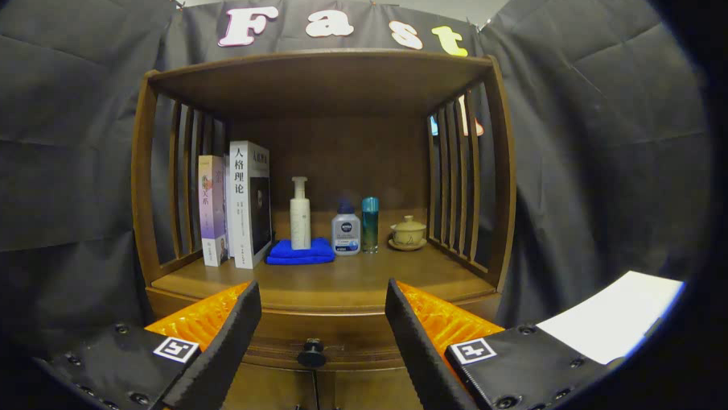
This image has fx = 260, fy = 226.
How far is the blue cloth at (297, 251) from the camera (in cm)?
52.0
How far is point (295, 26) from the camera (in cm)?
106.3
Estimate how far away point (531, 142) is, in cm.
88.2
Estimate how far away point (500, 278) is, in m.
0.297
